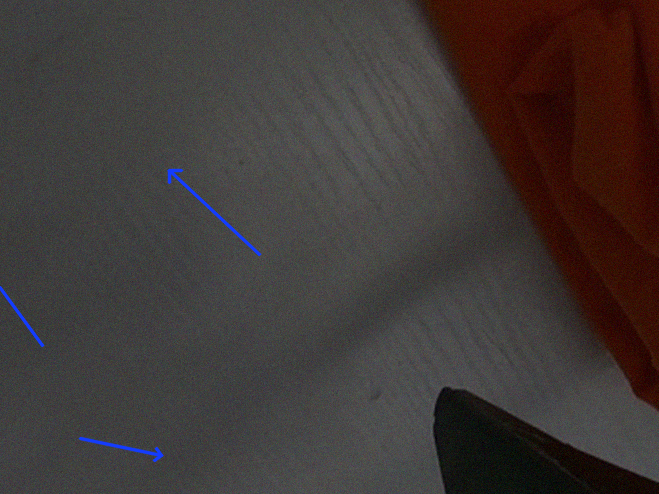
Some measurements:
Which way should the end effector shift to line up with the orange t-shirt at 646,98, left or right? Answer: right
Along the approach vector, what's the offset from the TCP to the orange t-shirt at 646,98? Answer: 6.9 cm
